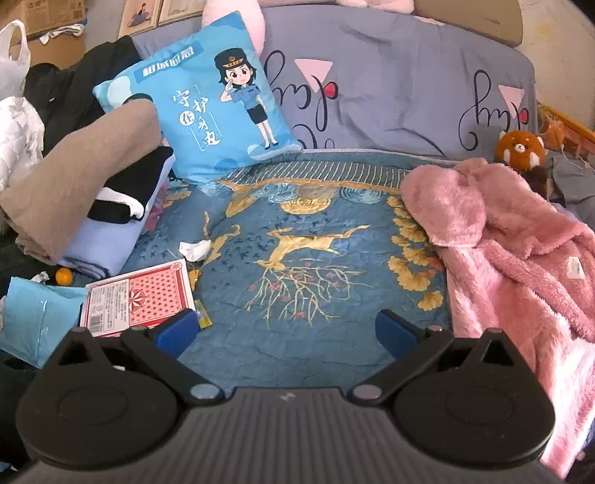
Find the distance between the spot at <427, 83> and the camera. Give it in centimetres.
About 57.9 cm.
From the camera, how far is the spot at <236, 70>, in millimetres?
Close to 548 mm.
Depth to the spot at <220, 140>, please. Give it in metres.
It's about 0.580 m away.
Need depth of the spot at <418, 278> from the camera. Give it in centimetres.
I'd estimate 36.7 cm.
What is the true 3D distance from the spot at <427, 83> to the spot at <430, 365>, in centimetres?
That's roughly 76.5 cm.
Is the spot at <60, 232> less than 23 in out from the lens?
Yes
